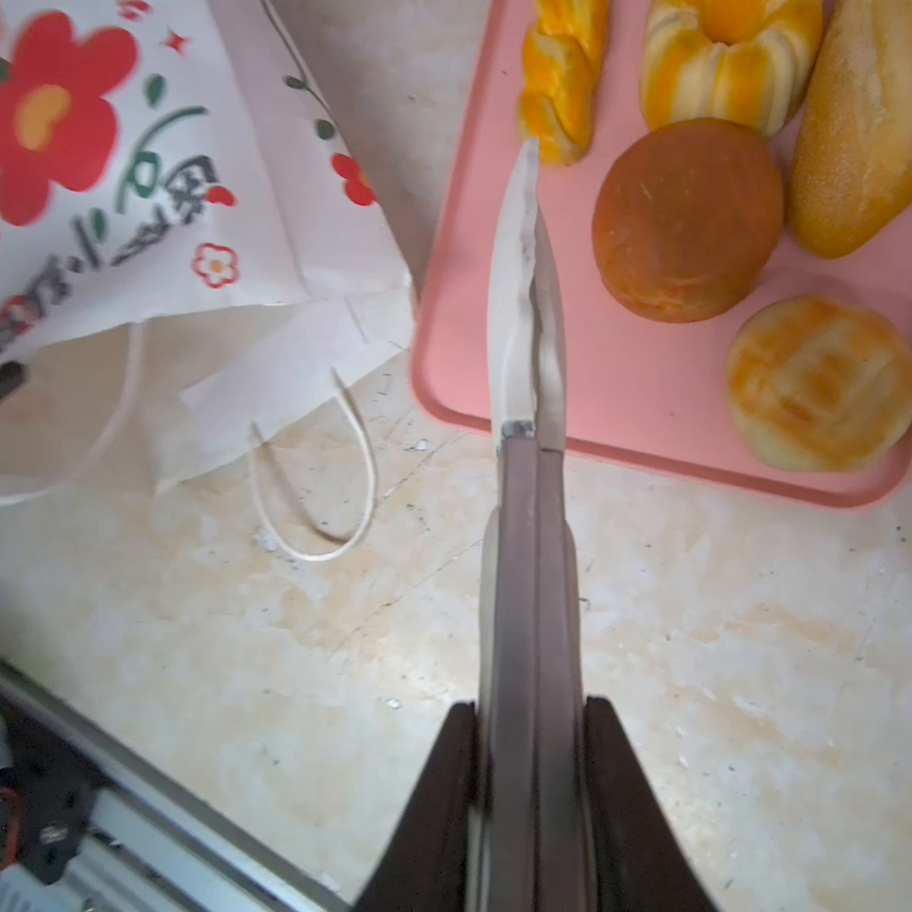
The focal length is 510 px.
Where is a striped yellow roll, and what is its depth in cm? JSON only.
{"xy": [820, 382], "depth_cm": 21.8}
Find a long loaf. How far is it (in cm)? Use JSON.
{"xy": [888, 118], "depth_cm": 22.5}
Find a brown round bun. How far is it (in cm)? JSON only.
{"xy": [687, 221], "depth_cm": 23.9}
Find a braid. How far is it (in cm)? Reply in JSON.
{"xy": [559, 86], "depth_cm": 28.7}
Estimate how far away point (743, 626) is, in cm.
25.9
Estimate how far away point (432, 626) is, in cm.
29.8
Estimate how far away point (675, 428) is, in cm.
27.6
